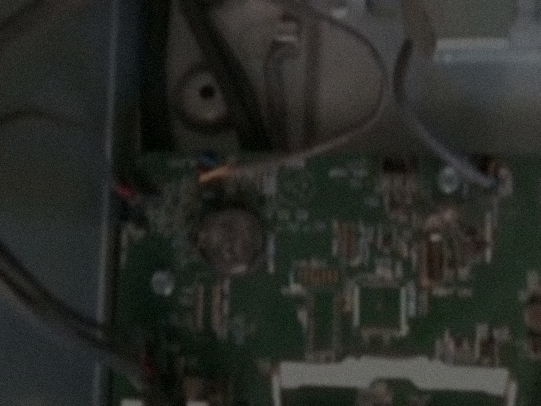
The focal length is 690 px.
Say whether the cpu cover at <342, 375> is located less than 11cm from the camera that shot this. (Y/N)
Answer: N
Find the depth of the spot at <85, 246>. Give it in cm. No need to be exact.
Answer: 21
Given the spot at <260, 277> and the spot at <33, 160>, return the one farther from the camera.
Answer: spot at <260, 277>
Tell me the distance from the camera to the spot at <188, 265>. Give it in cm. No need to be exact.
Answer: 23
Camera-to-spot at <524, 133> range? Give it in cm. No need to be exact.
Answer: 24
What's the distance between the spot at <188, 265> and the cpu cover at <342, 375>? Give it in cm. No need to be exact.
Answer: 6
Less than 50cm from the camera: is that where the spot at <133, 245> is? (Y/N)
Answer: Y
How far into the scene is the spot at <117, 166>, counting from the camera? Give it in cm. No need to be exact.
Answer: 23
